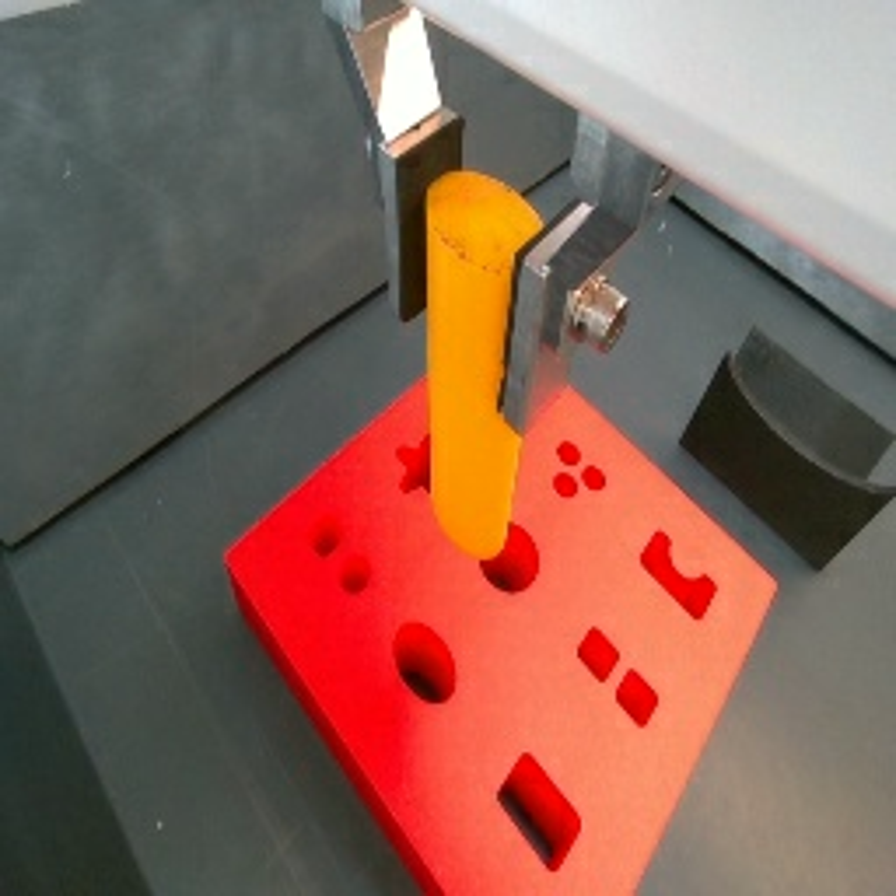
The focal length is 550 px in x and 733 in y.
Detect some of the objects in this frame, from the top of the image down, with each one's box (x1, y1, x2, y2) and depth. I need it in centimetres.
1. black curved block: [682, 329, 896, 567], 37.4 cm
2. red block with holes: [228, 385, 774, 896], 27.3 cm

